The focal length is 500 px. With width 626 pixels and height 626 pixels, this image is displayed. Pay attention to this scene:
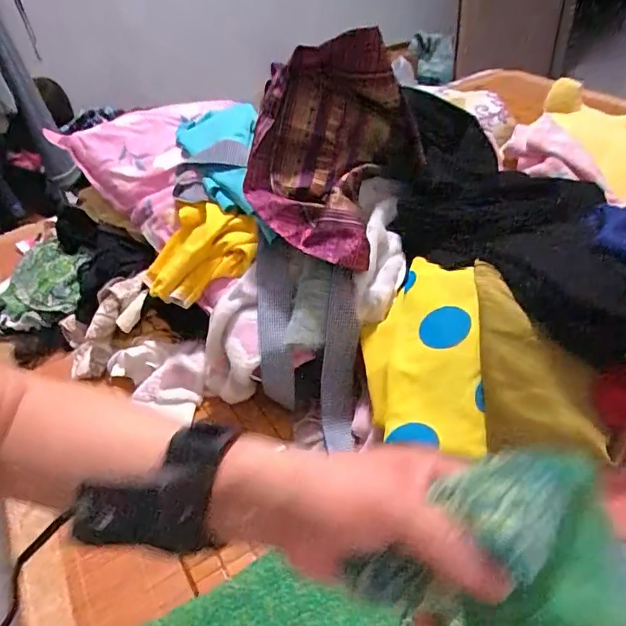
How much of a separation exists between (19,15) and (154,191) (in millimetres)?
1138

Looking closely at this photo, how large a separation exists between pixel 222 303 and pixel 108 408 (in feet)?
1.305

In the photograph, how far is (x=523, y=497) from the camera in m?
0.195

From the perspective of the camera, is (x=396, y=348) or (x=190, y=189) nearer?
(x=396, y=348)

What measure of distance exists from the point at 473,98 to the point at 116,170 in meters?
0.868

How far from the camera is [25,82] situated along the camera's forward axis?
55.96 inches

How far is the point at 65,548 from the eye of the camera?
586mm

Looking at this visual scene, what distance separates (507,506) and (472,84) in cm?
167.5

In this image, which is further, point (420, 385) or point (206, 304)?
point (206, 304)

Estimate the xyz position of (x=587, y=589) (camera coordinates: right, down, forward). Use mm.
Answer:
(109, 110, 199)

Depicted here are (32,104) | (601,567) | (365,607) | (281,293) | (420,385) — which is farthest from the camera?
(32,104)

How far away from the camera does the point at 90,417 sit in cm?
28.8

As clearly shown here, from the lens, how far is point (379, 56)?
64.7 centimetres

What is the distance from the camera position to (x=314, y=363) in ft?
2.175

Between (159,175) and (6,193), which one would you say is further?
(6,193)

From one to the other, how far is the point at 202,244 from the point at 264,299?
0.424 ft

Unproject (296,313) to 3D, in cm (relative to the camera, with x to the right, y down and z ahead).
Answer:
(-2.2, 0.0, 65.6)

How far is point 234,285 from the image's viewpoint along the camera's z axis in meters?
0.679

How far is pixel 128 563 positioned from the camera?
584 millimetres

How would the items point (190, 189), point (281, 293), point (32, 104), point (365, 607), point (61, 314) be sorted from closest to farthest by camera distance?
point (365, 607) < point (281, 293) < point (190, 189) < point (61, 314) < point (32, 104)

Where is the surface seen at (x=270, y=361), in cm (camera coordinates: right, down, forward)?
(-5.8, 6.6, 67.0)

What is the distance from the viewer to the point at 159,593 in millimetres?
569

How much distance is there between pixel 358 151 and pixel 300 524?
63.8cm
